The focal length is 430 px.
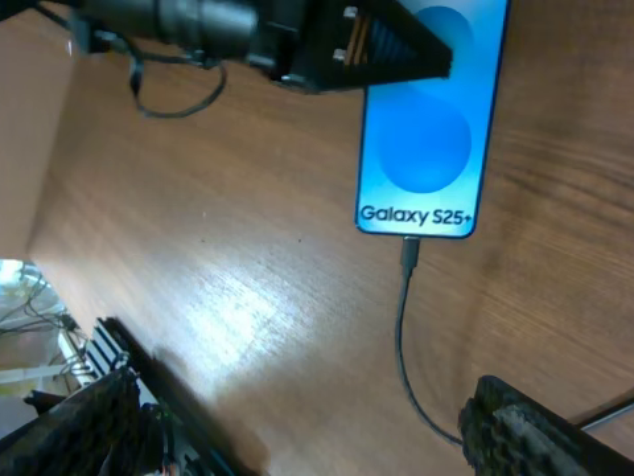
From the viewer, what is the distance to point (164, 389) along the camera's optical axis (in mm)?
486

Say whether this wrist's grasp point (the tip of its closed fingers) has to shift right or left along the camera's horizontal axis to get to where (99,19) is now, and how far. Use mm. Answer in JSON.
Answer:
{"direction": "left", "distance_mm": 113}

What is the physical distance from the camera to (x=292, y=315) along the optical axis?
1.246 ft

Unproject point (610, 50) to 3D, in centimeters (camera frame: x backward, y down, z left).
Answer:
(-25.3, -11.0, -17.3)

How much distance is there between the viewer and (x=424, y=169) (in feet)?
0.815

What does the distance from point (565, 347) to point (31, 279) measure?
8.996ft

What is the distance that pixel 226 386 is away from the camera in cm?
42.3

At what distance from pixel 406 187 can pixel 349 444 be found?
0.209 meters

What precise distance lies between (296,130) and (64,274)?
0.506 metres

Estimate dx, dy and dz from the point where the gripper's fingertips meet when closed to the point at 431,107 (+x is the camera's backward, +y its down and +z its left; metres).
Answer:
(-0.148, -0.108, -0.066)

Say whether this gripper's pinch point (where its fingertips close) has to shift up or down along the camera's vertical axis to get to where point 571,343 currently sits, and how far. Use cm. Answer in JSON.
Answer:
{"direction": "down", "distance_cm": 2.6}

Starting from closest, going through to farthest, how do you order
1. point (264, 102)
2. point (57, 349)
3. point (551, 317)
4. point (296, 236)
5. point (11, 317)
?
point (551, 317), point (296, 236), point (264, 102), point (11, 317), point (57, 349)

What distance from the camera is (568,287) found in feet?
0.832

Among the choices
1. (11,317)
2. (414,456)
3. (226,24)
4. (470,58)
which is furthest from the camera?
(11,317)

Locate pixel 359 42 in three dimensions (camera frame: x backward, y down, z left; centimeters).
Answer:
(-21.7, -9.9, -2.2)

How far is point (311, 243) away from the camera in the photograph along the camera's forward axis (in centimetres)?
37.5

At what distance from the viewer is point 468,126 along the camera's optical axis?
9.45 inches

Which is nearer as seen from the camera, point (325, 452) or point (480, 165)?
point (480, 165)

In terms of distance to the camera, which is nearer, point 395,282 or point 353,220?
point 395,282

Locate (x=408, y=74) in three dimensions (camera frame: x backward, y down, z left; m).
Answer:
(-0.229, -0.087, -0.049)

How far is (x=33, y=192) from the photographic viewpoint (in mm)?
771

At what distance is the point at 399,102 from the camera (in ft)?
0.802

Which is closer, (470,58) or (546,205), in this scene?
(470,58)

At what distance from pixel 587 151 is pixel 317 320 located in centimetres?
22.8

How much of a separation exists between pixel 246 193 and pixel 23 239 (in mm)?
608

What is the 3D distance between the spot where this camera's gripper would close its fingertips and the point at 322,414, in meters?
0.278

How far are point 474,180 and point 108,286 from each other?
1.703 ft
